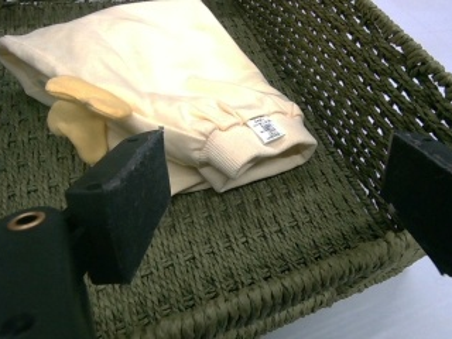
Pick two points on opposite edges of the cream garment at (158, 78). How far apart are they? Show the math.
True size: about 19.1 cm
Opposite edges: (75, 21), (290, 169)
Size in the image = sqrt((290 - 75)^2 + (169 - 21)^2) = 261 px
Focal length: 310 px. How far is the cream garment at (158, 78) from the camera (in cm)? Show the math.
Depth = focal length * true size / size in the image = 310 * 19.1 / 261 = 22.7 cm
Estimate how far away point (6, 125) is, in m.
0.234
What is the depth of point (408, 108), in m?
0.185
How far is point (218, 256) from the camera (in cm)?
19.9
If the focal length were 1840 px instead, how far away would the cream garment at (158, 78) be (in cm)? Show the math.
Depth = focal length * true size / size in the image = 1840 * 19.1 / 261 = 134.7 cm
